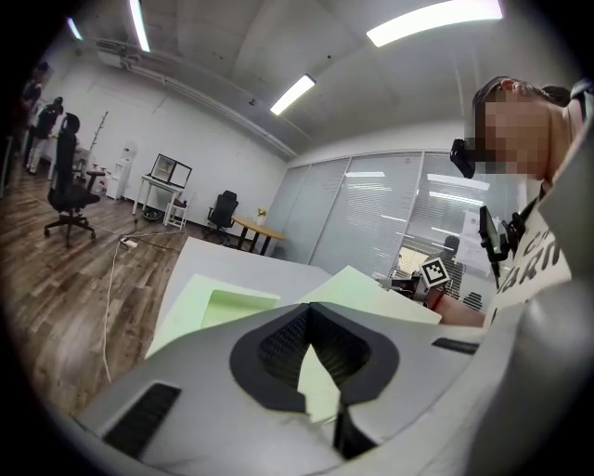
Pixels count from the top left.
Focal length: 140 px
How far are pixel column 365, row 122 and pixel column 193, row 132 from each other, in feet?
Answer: Roughly 11.9 ft in a straight line.
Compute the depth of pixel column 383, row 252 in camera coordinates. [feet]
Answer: Depth: 4.4 ft.
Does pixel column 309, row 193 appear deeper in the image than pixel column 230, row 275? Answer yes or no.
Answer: Yes.
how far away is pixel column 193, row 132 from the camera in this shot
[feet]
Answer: 7.3 ft.
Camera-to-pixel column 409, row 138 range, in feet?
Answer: Maybe 4.5 ft.
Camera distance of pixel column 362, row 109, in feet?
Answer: I'd estimate 6.8 ft.
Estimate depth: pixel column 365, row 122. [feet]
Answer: About 6.8 ft.
